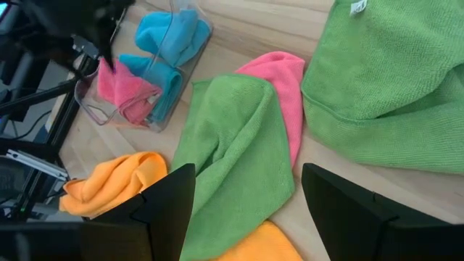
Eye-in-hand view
[INFO] remaining TCP advance to the pink towel at (125, 89): 0.274 meters
[INFO] sideways move to the blue towel at (187, 33): left 0.079 meters
[INFO] axial distance tip to the green towel at (234, 143): 0.184 meters
[INFO] left or right from the jaws to the pink towel at (125, 89): left
